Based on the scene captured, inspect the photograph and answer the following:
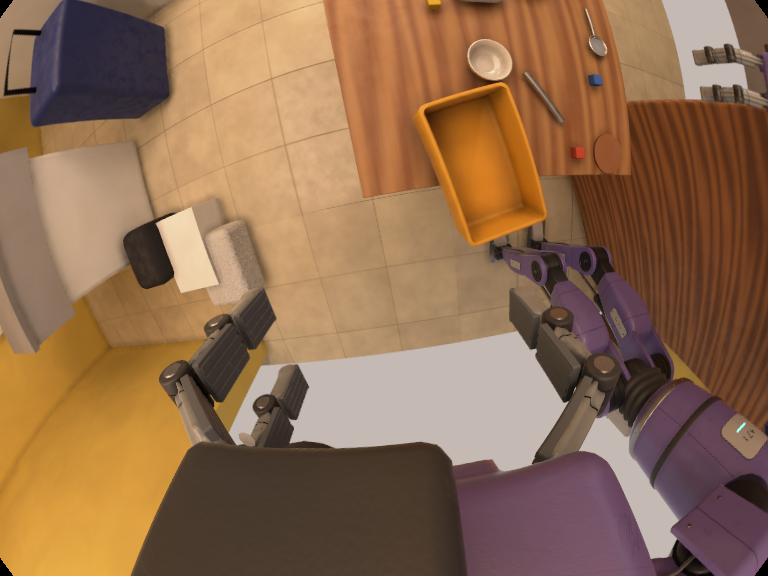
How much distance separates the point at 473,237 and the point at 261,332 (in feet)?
1.211

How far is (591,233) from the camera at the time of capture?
44.07 inches

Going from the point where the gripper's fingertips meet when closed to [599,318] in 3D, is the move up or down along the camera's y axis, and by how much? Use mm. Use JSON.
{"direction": "down", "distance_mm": 57}

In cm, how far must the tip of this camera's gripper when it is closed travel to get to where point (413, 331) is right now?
132.9

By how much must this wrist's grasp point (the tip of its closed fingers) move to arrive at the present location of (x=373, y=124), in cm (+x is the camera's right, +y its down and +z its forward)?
(-2.3, -28.6, 25.5)

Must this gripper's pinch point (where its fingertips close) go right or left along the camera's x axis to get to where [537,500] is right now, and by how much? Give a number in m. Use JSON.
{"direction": "right", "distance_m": 0.016}

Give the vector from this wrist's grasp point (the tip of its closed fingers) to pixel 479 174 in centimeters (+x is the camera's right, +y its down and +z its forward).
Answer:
(15.5, -21.1, 27.9)

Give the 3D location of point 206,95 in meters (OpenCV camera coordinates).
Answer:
(-0.820, -0.890, 0.911)

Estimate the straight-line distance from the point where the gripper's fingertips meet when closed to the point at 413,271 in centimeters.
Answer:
116.4

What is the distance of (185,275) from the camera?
3.555 feet

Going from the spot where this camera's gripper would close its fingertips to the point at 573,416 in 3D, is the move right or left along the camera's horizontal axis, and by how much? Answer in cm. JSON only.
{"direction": "right", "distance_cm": 5.1}

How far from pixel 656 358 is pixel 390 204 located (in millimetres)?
1107

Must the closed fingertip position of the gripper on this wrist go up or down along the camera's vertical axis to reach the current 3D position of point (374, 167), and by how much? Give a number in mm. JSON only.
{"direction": "up", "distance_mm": 220}

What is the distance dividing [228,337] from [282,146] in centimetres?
118.9

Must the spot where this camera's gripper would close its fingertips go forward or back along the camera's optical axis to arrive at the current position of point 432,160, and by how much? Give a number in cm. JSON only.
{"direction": "forward", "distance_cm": 25.3}

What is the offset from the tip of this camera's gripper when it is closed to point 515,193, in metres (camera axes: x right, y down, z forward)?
(0.226, -0.187, 0.290)

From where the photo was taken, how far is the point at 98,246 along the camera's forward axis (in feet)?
2.571

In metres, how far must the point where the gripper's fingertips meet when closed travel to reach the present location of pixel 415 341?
1.369

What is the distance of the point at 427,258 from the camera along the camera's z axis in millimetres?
1276

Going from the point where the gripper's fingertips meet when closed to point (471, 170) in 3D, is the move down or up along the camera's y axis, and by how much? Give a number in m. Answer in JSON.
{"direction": "up", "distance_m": 0.216}
